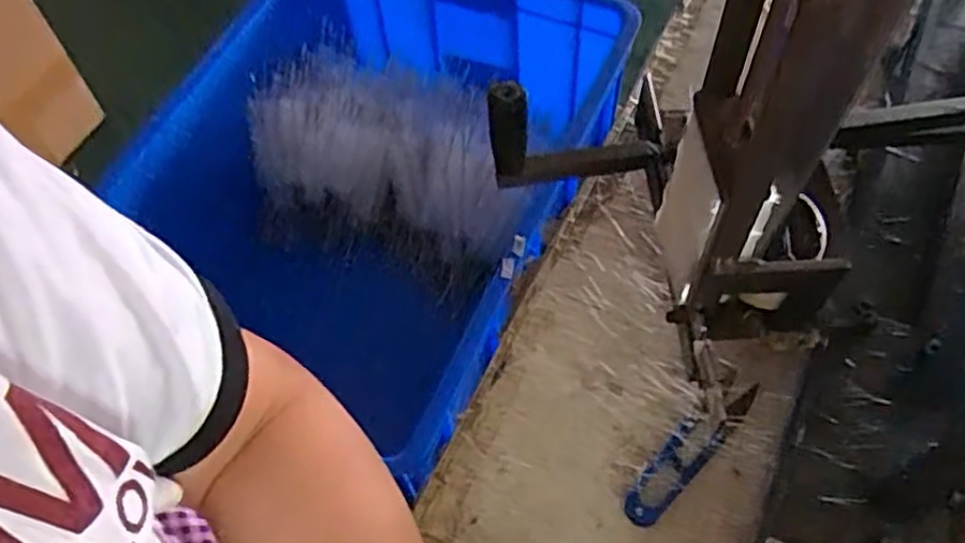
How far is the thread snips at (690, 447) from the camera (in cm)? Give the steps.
Edge pixels: (755, 383), (636, 527)
Real span ≈ 11.0 cm
Span in the image = √((755 − 636)² + (527 − 383)²) = 187 px
Focal length ≈ 740 px
Distance = focal length × real span ÷ span in the image = 740 × 11.0 ÷ 187 = 43.5 cm
